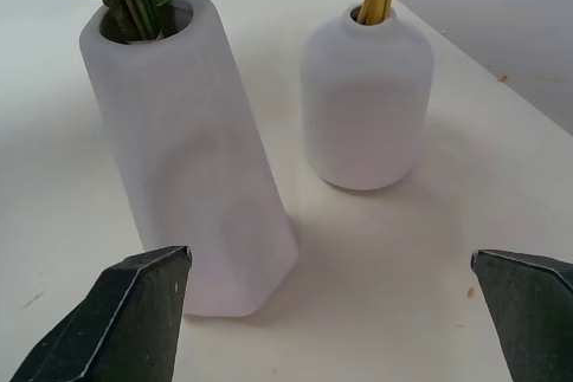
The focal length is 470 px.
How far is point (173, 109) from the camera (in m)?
0.150
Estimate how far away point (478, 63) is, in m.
0.361
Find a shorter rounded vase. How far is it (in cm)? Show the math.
Pixel: (366, 97)
Edge pixels: (302, 98), (427, 98)
Size in the image = 427 - 302 = 125 px
True size ≈ 6.7 cm
Distance = focal length * true size / size in the image = 470 * 6.7 / 125 = 25.2 cm
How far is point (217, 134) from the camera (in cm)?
16.4
